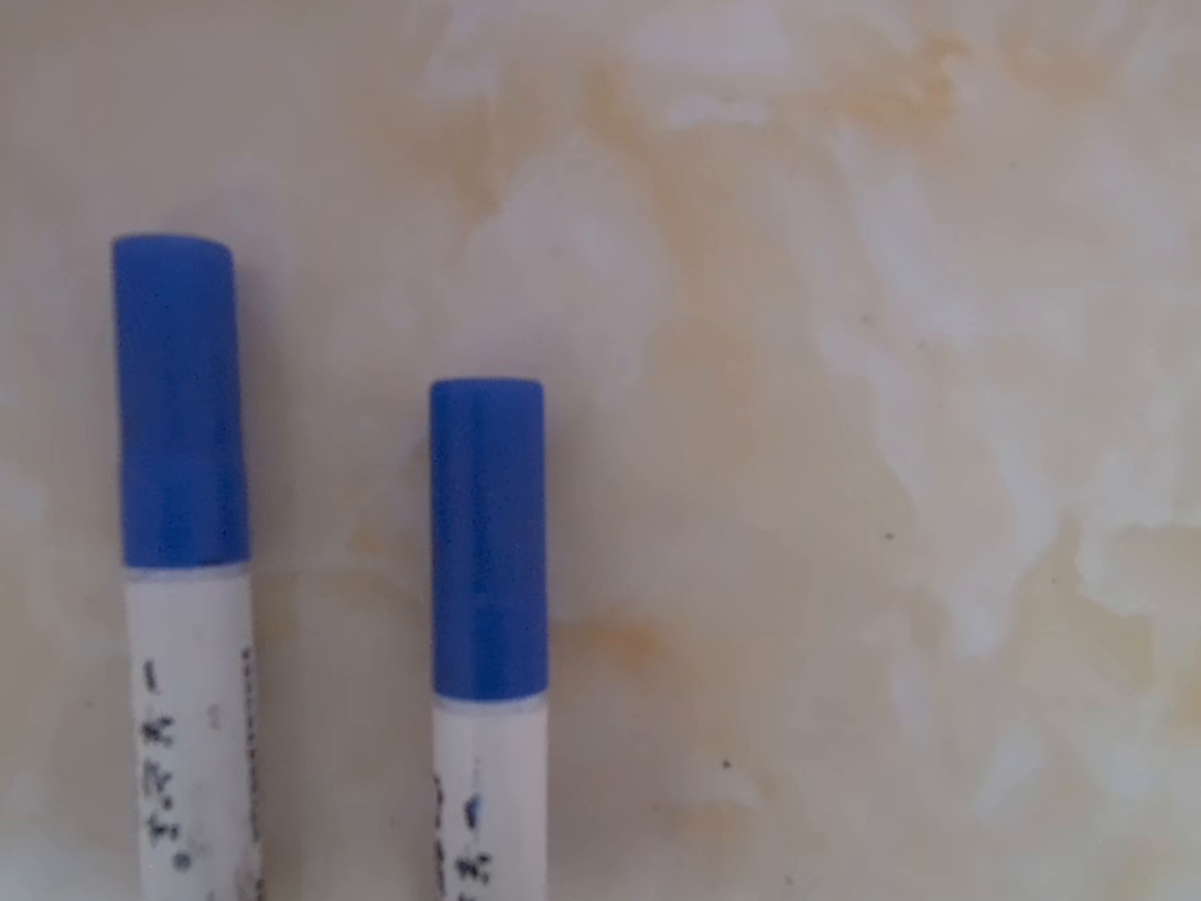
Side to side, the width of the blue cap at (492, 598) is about 13 millimetres.
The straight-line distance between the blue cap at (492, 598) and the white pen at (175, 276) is 48 millimetres.
